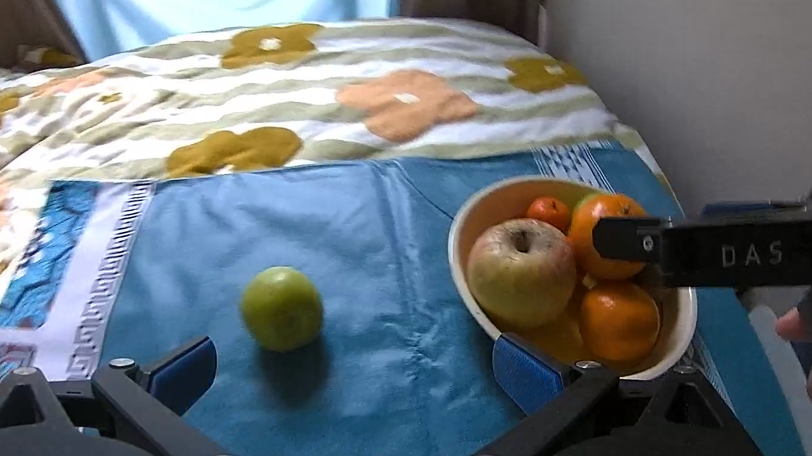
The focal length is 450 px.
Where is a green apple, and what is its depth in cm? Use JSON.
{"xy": [282, 309], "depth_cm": 26.5}
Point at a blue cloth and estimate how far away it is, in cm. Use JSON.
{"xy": [362, 243], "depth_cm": 35.6}
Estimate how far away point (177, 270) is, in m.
0.340
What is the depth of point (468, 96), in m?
0.921
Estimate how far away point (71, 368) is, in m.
0.270
